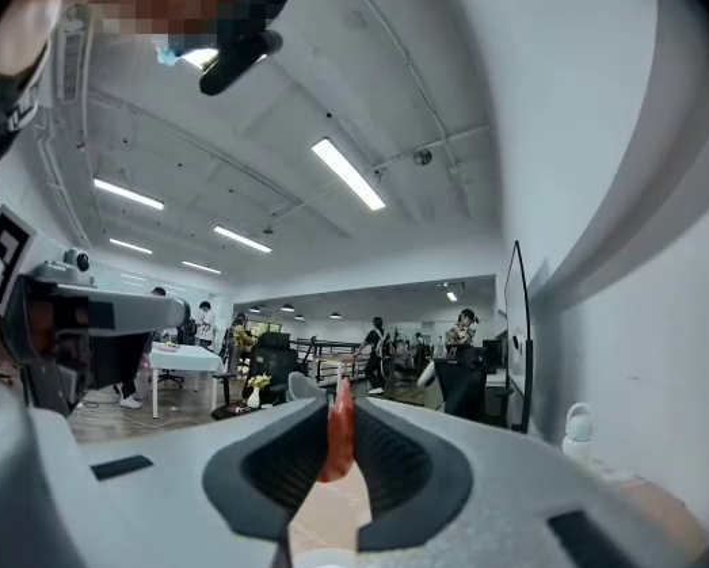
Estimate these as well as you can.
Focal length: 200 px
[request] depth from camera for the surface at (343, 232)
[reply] About 14.1 ft
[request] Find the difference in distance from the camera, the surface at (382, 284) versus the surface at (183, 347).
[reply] About 4.4 ft
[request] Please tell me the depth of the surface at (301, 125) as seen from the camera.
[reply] About 6.5 ft
